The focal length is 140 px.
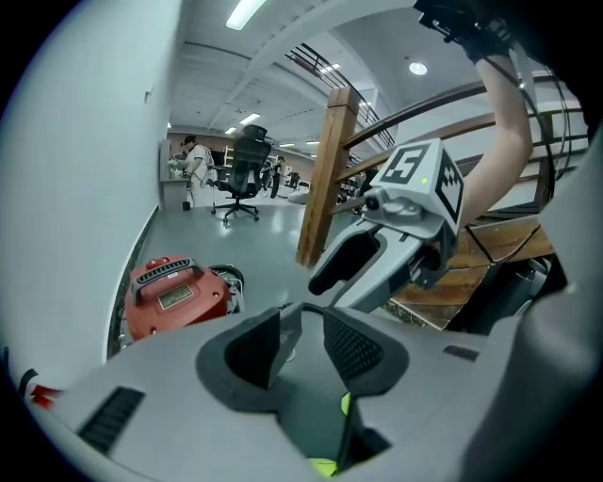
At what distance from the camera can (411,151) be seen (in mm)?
115

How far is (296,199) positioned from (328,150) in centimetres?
351.8

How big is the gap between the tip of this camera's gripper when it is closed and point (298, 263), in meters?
1.06

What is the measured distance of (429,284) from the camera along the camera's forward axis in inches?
5.12

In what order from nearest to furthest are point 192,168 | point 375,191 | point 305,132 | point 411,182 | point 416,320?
point 411,182 < point 375,191 < point 416,320 < point 192,168 < point 305,132

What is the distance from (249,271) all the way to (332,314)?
948 mm

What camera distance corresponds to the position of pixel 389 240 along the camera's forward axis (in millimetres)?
120

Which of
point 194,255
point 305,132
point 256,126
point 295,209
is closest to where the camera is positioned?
point 194,255

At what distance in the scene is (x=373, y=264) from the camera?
11.4cm

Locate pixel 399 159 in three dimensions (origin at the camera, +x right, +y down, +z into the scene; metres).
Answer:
(0.111, -0.092, 0.130)

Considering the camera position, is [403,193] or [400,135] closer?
[403,193]

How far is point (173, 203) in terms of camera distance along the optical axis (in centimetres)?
173.8

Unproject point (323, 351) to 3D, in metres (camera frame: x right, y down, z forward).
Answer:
(0.100, 0.496, 0.534)

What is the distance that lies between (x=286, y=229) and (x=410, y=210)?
1745 millimetres

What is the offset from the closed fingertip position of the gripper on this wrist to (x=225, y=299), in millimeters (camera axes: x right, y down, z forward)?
(-155, 63, 137)

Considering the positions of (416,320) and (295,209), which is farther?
(295,209)

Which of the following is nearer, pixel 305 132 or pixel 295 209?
pixel 295 209

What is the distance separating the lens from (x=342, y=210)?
0.87 metres

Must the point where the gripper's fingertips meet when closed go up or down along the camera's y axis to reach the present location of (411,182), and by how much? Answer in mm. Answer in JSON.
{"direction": "up", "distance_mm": 106}

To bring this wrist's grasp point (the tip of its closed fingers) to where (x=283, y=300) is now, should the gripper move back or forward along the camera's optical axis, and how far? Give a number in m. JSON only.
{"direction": "forward", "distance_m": 0.659}

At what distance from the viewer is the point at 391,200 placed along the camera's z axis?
5.19 inches

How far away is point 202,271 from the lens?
0.858ft

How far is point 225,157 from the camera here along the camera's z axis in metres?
5.12

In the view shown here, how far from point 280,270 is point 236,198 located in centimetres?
124.4

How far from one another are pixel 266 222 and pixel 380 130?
162.0cm

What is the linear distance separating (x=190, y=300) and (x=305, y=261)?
93.3 cm

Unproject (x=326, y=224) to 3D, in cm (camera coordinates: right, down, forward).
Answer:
(17.9, -11.1, 98.7)
